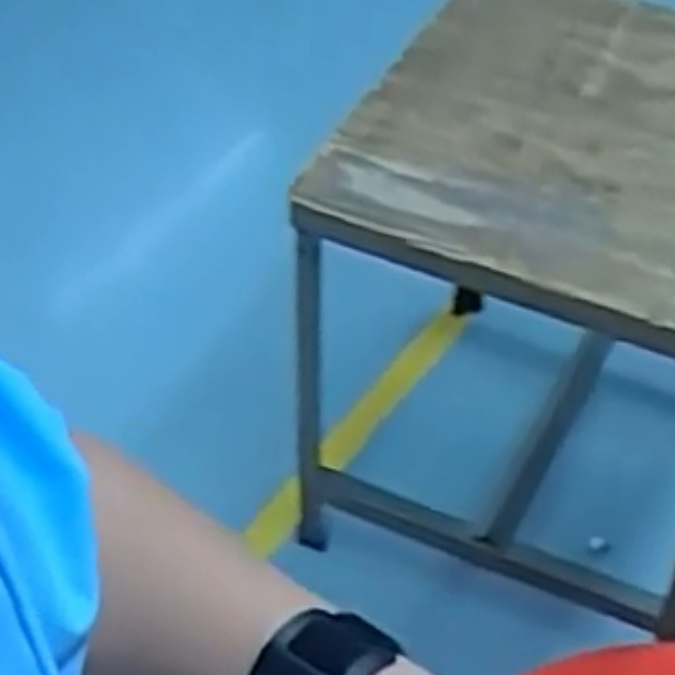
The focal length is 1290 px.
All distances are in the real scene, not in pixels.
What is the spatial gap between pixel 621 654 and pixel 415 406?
1.794 ft

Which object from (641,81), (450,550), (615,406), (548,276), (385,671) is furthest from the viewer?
(615,406)

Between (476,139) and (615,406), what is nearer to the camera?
(476,139)

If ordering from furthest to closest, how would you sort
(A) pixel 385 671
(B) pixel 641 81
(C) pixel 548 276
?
(B) pixel 641 81 → (C) pixel 548 276 → (A) pixel 385 671

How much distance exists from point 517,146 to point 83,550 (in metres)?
0.750

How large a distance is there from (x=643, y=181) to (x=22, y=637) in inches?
32.45

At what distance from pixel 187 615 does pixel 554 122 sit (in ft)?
2.523

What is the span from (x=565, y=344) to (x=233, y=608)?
3.548 ft

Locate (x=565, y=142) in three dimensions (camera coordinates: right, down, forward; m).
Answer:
(0.192, -0.164, 1.093)

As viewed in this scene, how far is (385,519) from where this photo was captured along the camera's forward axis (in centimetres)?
128.9

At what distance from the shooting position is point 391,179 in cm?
103.5

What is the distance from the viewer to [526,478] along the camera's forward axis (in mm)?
1431

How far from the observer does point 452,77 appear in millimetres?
1182

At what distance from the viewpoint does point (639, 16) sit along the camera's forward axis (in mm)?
1212

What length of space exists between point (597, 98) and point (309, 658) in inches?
31.90

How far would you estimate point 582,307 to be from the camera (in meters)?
0.968

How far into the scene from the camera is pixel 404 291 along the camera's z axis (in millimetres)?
1329

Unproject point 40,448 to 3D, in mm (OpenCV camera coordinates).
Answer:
(-88, 33, 385)

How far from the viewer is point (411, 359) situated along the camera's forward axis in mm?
1417

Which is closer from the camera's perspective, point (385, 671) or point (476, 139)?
point (385, 671)

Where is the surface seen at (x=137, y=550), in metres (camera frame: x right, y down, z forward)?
(-0.071, 0.075, 0.456)

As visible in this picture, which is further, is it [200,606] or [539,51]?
[539,51]

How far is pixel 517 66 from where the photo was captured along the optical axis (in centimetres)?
116.9
